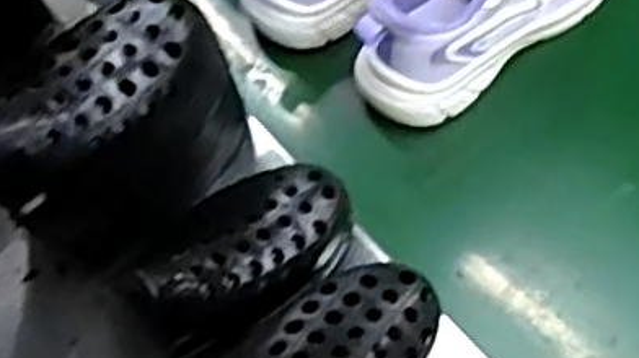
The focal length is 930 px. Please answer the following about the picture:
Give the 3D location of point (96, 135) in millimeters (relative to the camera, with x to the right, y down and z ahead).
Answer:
(-112, -22, 506)

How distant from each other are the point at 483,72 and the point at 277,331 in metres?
0.26

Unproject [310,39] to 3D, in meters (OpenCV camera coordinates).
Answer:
(-0.005, -0.102, 0.690)

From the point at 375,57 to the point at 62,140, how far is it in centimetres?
22.1

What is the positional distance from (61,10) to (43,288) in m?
0.18

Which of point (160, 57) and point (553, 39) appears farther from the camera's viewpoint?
point (553, 39)

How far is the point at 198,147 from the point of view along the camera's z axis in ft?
1.94

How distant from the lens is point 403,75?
2.056 feet

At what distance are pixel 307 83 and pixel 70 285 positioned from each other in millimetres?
231

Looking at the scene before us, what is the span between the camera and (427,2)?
66.9cm

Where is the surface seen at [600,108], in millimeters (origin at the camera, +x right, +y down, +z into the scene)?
(201, -51, 645)

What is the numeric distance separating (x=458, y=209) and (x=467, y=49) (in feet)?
0.37

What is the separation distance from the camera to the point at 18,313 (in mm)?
660

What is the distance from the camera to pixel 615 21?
26.11 inches

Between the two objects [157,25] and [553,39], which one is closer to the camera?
[157,25]

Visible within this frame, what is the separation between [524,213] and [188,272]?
0.781 feet

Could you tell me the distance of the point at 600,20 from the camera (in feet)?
2.19

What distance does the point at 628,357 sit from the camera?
582 millimetres

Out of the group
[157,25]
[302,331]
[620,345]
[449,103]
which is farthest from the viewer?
[449,103]

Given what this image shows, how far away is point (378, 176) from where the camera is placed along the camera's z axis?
0.67 meters

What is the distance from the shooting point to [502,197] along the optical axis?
64.1cm

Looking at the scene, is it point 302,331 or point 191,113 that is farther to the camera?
point 191,113

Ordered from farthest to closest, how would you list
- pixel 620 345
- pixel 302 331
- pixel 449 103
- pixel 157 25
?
pixel 449 103 > pixel 620 345 > pixel 157 25 > pixel 302 331
